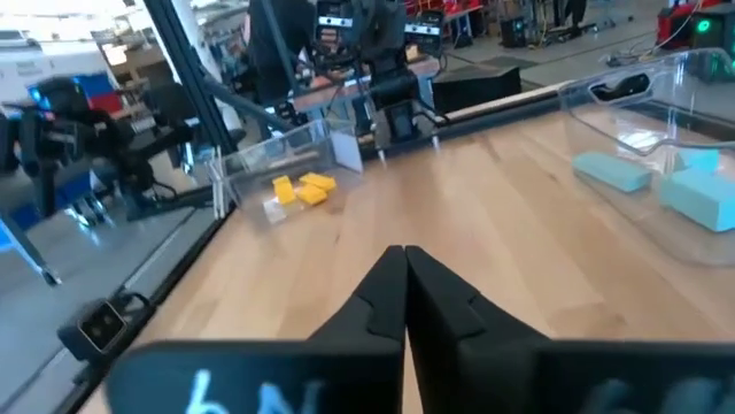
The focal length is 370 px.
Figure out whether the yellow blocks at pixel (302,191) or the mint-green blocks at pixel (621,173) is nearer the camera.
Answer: the mint-green blocks
